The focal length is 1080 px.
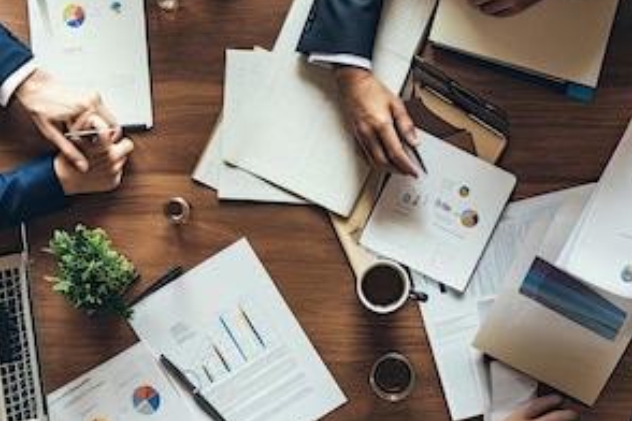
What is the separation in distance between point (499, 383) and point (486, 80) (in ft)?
1.58

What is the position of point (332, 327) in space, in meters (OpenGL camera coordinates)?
(0.03, -0.19, -1.72)

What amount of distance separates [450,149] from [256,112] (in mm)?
319

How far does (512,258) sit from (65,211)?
2.37ft

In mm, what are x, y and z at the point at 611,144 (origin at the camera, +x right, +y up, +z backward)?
(470, 104, -1694)

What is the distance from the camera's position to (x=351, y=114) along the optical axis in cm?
174

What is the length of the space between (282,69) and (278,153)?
140mm

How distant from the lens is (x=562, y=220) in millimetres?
1688

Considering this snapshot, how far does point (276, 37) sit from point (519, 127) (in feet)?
1.38

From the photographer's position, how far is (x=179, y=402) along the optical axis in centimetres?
173

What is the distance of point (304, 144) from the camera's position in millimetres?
1758

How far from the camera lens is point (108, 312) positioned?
5.67ft

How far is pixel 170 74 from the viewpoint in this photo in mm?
1783

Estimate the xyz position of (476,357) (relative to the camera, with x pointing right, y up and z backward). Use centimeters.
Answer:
(25, -23, -169)

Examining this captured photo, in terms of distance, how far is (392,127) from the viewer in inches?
67.0

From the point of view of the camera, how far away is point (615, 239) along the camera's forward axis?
1.67 meters

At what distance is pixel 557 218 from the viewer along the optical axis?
1689 millimetres

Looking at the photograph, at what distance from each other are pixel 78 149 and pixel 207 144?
20 cm
